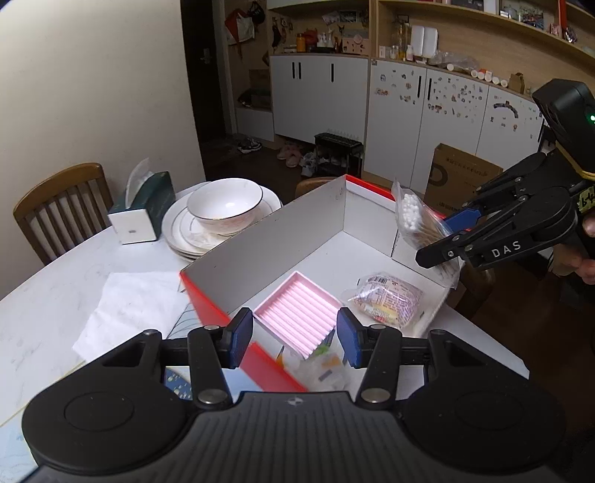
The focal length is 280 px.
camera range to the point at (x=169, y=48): 88.7 cm
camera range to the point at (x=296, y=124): 232.8 cm
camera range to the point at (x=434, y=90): 136.7 cm
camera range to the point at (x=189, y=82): 238.5 cm
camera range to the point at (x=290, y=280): 17.4 cm
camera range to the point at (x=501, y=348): 28.3 cm
